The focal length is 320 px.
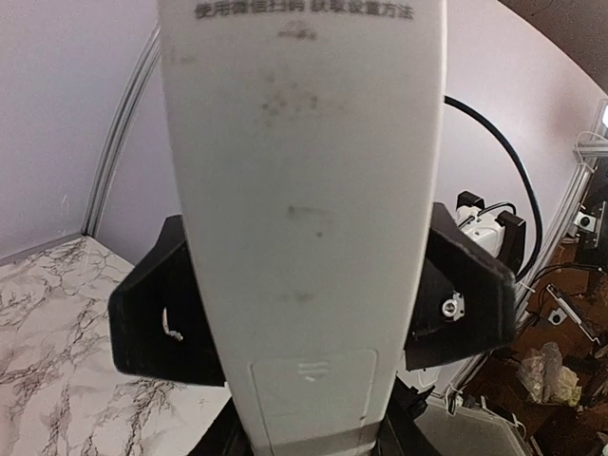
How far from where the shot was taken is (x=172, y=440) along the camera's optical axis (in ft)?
1.081

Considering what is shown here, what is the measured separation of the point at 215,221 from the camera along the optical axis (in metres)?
0.046

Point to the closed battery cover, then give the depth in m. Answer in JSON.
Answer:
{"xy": [312, 385], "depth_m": 0.061}

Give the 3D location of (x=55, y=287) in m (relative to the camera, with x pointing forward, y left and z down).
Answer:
(0.446, 0.456, 0.094)

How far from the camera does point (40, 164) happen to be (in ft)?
1.486

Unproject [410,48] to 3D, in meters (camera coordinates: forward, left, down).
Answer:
(0.038, -0.014, -0.026)

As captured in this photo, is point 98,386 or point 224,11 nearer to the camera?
point 224,11

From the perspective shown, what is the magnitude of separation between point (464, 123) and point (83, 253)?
863 millimetres

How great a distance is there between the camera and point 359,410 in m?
0.067

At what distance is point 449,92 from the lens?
584mm

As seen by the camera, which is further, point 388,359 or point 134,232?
point 134,232

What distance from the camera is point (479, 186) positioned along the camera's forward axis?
24.34 inches

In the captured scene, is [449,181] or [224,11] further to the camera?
[449,181]

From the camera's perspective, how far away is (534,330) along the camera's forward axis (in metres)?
1.860

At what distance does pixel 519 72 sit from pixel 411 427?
30.58 inches

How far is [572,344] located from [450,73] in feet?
8.586

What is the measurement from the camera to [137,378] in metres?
0.393

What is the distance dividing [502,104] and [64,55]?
868mm
